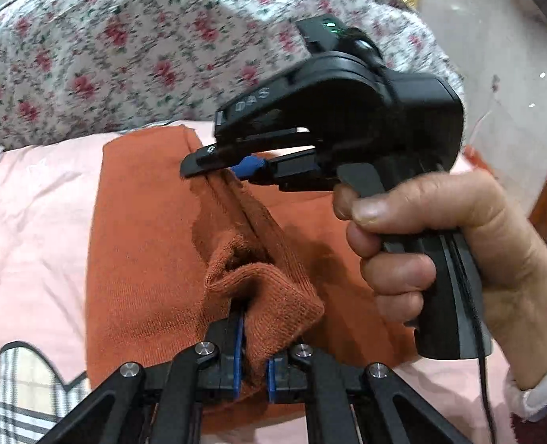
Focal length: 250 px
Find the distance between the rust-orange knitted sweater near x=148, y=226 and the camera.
That's 14.0 centimetres.

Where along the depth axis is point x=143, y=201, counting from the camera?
Roughly 15.3 centimetres.

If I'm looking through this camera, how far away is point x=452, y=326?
That's 7.8 centimetres.

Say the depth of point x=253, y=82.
Close to 36.6 centimetres.

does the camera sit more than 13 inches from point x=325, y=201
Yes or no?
No

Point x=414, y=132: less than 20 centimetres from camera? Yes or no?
Yes

